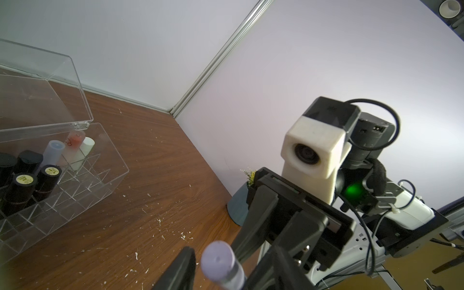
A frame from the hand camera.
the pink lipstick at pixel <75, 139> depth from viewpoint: 25 cm
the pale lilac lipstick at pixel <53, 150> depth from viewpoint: 23 cm
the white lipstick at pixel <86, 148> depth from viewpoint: 27 cm
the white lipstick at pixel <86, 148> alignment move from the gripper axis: Left 25 cm, down 2 cm
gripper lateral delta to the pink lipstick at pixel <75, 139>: Left 24 cm
